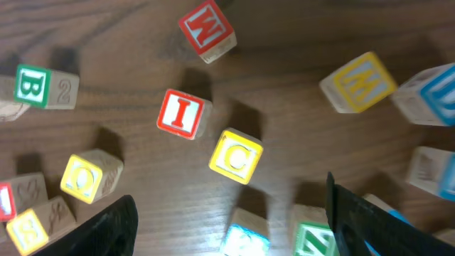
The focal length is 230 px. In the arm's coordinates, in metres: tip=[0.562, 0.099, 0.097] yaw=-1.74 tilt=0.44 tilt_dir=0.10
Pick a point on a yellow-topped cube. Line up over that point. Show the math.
Yellow-topped cube: at (237, 153)
Spot straight below the gripper: (237, 176)
Gap right in the picture ≈ 0.000 m
Gap up in the picture ≈ 0.016 m
Picture right, in the arm's axes = (cos(yaw), sin(yaw)) = (cos(-1.74), sin(-1.74)) = (-0.168, -0.986)
Picture up, in the arm's axes = (-sin(yaw), cos(yaw)) = (0.986, -0.168)
Move = gap right · picture right + gap up · picture up = 0.000 · (-0.168, -0.986) + 0.016 · (0.986, -0.168) = (0.016, -0.003) m
New position = tip + move = (0.562, 0.099) + (0.016, -0.003) = (0.578, 0.096) m
Length of the move = √(0.016² + (-0.003)²) = 0.016 m
Lined up before moving (within 0.02 m)? 0.016 < 0.02, so yes
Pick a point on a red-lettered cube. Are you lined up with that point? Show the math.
Red-lettered cube: at (204, 25)
Spot straight below the gripper: (237, 176)
Gap right in the picture ≈ -0.023 m
Gap up in the picture ≈ 0.106 m
Picture right, in the arm's axes = (cos(yaw), sin(yaw)) = (cos(-1.74), sin(-1.74)) = (-0.168, -0.986)
Picture up, in the arm's axes = (-sin(yaw), cos(yaw)) = (0.986, -0.168)
Move = gap right · picture right + gap up · picture up = -0.023 · (-0.168, -0.986) + 0.106 · (0.986, -0.168) = (0.108, 0.005) m
New position = tip + move = (0.562, 0.099) + (0.108, 0.005) = (0.670, 0.104) m
Length of the move = √(0.108² + 0.005²) = 0.108 m
Lined up (within 0.02 m)? 0.108 ≥ 0.02, so no
